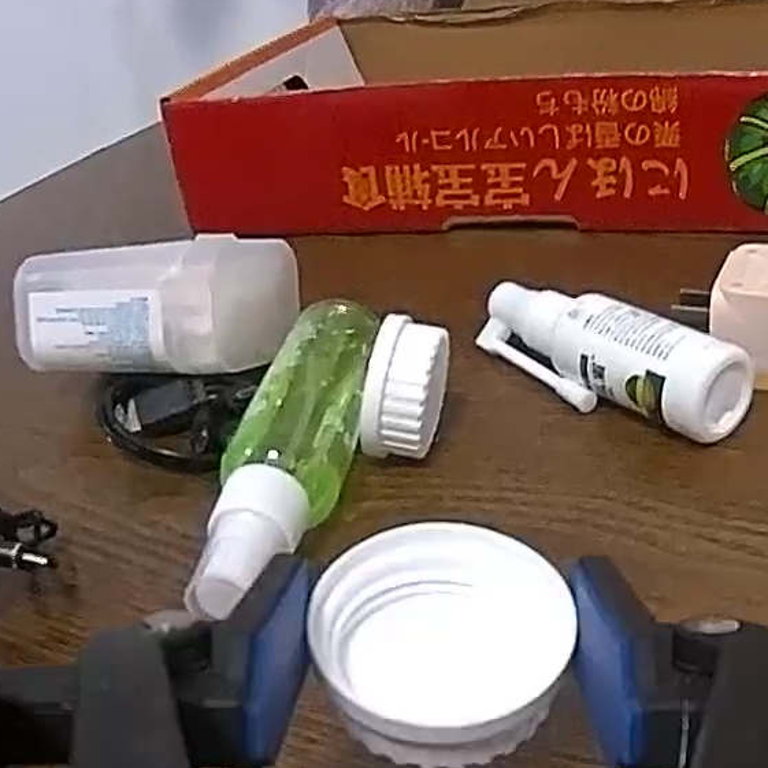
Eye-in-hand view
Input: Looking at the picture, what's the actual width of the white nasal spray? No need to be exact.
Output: 3 cm.
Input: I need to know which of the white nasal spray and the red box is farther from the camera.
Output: The red box.
